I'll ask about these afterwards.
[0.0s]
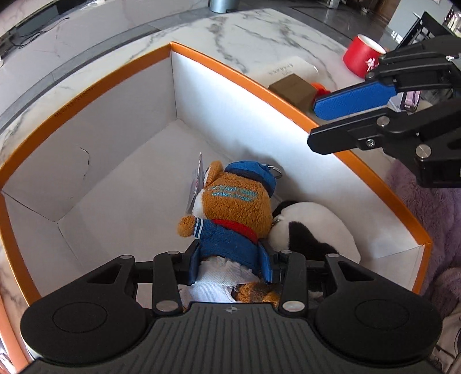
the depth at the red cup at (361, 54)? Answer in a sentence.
Its depth is about 343 millimetres.
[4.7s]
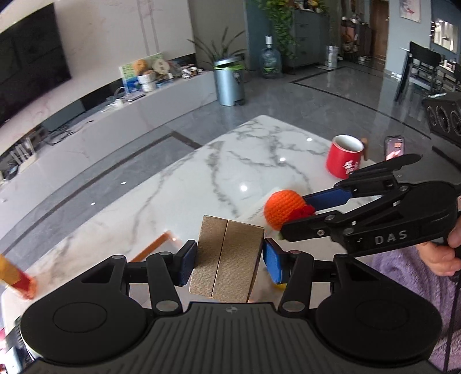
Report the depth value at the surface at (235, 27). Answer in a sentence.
The camera is 1918 millimetres from the surface at (235, 27).
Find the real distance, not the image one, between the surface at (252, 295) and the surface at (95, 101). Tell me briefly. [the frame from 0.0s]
Roughly 193 millimetres.
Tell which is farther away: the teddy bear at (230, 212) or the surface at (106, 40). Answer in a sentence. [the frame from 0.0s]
The more distant is the surface at (106, 40).
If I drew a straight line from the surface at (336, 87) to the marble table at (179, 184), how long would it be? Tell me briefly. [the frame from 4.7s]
2547 millimetres
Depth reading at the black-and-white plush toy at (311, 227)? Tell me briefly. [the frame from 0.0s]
Roughly 155 millimetres.
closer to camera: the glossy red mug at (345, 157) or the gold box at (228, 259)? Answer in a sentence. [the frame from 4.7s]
The closer one is the gold box.
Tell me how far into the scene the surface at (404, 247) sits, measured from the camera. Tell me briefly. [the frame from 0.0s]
Roughly 136 millimetres from the viewpoint.
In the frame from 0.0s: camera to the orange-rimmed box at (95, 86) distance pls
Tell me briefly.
Roughly 138 millimetres from the viewpoint.
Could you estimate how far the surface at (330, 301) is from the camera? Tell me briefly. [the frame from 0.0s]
About 57 millimetres.
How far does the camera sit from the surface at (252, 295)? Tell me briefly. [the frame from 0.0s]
Around 109 millimetres.
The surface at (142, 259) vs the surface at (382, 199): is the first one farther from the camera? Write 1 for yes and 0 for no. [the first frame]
1
